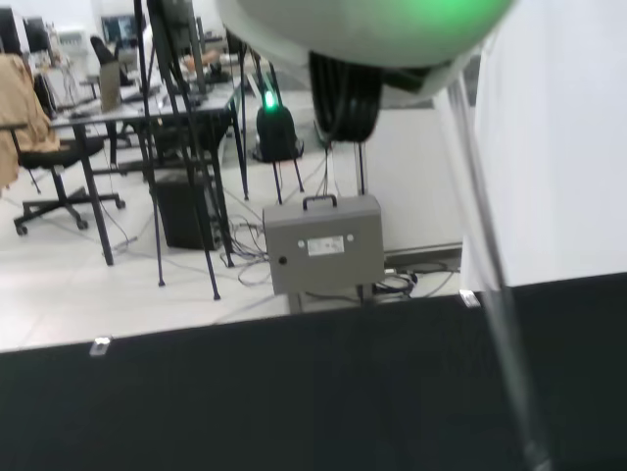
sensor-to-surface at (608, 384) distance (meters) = 0.63
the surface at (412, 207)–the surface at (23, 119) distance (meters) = 2.67
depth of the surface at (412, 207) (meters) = 2.60
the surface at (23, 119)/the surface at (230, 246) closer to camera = surface at (230, 246)
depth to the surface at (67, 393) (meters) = 0.71
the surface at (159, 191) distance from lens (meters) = 3.13
